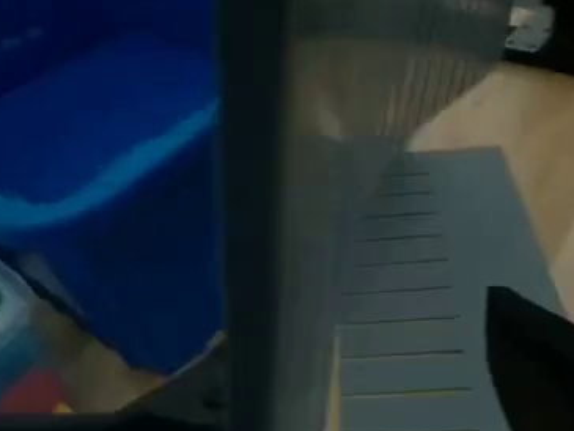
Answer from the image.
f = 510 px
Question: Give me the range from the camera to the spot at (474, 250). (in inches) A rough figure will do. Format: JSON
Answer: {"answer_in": 18}

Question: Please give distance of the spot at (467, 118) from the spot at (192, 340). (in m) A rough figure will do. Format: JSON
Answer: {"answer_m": 0.41}

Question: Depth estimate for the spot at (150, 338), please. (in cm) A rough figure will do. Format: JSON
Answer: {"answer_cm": 39}

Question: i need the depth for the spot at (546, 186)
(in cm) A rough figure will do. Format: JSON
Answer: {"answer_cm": 50}

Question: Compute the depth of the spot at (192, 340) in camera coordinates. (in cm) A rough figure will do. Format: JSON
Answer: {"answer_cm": 43}

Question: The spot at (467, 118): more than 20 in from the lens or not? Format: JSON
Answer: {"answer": true}

